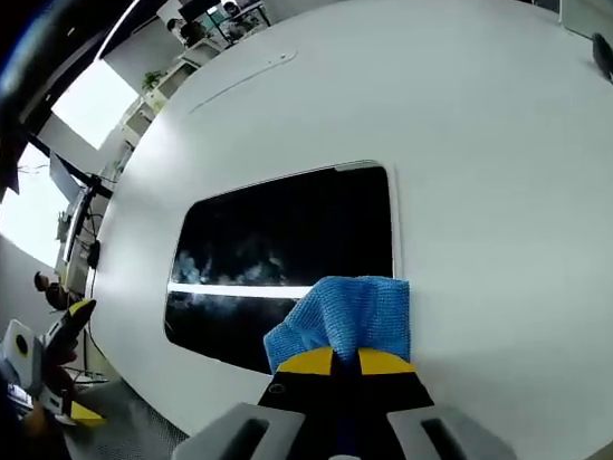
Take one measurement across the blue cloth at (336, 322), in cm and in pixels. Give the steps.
Actual size ≈ 3.9 cm
Endpoints: (332, 277), (340, 358)
Size in the image = √((340 - 332)² + (358 - 277)²) = 81 px
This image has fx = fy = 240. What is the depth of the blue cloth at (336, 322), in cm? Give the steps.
Depth = focal length × actual size / size in the image = 240 × 3.9 / 81 = 11.6 cm
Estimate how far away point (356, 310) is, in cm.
10.9
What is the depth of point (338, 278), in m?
0.116
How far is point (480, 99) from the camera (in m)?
0.169
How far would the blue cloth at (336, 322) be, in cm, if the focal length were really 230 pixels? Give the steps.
Depth = focal length × actual size / size in the image = 230 × 3.9 / 81 = 11.1 cm
